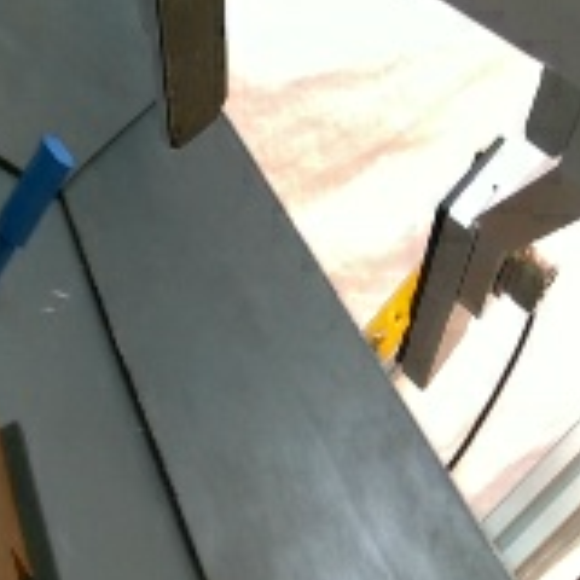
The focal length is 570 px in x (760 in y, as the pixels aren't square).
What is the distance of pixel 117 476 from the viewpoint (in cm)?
38.3

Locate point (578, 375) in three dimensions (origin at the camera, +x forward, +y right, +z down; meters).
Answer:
(0.481, 0.240, 0.054)

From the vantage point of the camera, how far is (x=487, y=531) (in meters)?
0.473

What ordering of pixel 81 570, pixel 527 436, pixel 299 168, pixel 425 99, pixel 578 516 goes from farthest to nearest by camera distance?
pixel 299 168, pixel 425 99, pixel 527 436, pixel 578 516, pixel 81 570

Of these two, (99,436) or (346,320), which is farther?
(346,320)

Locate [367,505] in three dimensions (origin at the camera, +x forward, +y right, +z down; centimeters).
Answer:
(42.6, 5.9, 12.3)

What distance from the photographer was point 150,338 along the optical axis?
0.480 metres

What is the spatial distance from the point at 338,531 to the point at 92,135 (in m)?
0.385

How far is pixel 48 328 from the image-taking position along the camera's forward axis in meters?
0.420

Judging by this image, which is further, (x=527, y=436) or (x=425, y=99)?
(x=425, y=99)

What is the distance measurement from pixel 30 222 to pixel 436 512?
330mm

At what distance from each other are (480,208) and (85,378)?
1.222 ft

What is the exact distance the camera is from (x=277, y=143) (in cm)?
66.1

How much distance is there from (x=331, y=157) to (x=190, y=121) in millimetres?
490

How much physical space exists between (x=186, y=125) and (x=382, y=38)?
0.506m

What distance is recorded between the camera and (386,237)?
0.611 metres

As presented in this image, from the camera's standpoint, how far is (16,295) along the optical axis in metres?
0.413

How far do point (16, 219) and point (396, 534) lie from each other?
0.311 meters

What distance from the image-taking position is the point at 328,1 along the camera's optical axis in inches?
25.55

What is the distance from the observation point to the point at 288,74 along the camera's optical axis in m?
0.661

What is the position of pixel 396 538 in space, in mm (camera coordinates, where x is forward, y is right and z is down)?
(416, 79, 138)

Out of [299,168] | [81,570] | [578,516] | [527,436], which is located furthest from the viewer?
[299,168]

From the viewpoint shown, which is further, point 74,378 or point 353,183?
point 353,183
